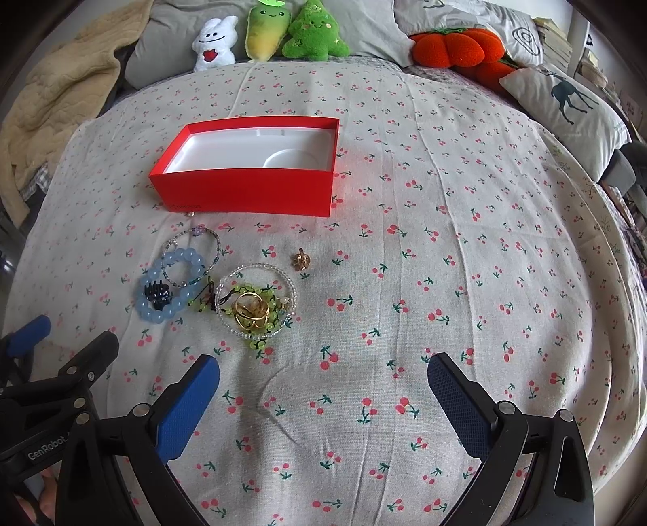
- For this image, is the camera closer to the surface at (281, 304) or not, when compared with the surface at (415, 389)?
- No
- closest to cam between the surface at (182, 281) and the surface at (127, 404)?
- Going with the surface at (127, 404).
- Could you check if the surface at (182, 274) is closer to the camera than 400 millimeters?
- Yes
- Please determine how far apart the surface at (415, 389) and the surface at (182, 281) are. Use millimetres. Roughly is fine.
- My estimate is 206 millimeters.
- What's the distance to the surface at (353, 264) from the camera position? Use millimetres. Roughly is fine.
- Maybe 199 millimeters.
